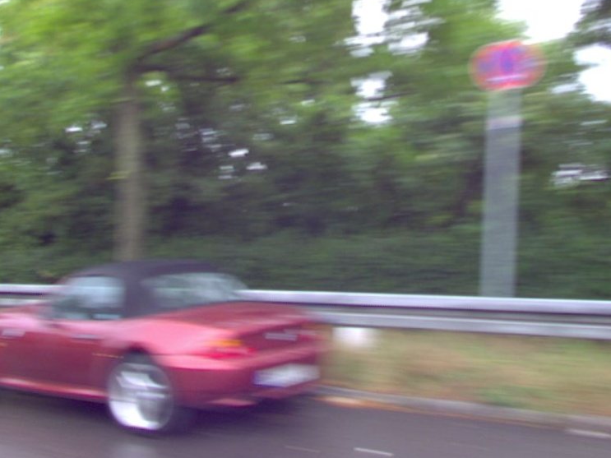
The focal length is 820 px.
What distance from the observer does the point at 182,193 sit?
50.3ft

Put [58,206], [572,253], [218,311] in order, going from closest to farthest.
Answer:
[218,311]
[572,253]
[58,206]

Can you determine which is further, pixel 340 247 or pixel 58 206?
pixel 58 206

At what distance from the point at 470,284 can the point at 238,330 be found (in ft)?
19.9

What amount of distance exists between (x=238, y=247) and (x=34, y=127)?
12.8 ft

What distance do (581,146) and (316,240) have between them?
14.2 ft

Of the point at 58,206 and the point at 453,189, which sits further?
the point at 58,206

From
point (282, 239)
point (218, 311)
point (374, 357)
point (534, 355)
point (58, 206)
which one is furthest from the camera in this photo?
point (58, 206)

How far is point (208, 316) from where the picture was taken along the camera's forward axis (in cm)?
615

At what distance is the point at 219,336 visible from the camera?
591 centimetres

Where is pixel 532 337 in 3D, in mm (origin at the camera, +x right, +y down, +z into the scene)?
(1803, 843, 6600)

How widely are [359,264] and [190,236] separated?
12.6ft

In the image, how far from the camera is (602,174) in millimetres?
10442

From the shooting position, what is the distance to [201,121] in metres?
16.5

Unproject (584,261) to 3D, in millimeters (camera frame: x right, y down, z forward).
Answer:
(3491, 396, 10418)

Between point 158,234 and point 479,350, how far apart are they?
11.9 meters

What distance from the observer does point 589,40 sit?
8.20 metres

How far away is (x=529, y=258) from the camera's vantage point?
10.7 m

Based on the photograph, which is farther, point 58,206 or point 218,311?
point 58,206

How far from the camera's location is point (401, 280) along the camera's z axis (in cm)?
1187

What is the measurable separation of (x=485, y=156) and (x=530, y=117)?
0.80 metres

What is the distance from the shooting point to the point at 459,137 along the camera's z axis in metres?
12.1

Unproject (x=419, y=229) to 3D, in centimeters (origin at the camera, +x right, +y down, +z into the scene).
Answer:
(162, 0, 1172)
